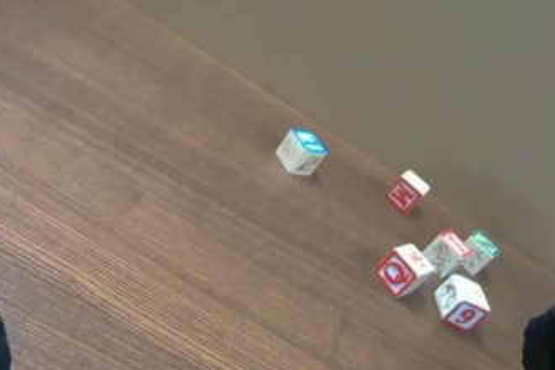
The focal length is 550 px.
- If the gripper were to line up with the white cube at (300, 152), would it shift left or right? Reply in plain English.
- Relative to the end effector, the white cube at (300, 152) falls on the right.
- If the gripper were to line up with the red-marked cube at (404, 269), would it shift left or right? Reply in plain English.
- Relative to the end effector, the red-marked cube at (404, 269) falls on the right.
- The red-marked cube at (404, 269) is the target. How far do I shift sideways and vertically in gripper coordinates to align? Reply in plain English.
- In the gripper's own frame, pointing the fingers straight at the red-marked cube at (404, 269) calls for a shift of 10.1 centimetres right and 21.2 centimetres down.
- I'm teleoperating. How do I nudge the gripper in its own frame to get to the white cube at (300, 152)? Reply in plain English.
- Using the gripper's own axes, the move from the fingertips to the white cube at (300, 152) is 1.9 centimetres right, 15.6 centimetres down and 37.6 centimetres forward.
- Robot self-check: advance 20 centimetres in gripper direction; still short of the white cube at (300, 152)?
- Yes
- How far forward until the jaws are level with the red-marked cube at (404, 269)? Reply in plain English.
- The approach-axis offset between the TCP and the red-marked cube at (404, 269) is 27.8 centimetres.
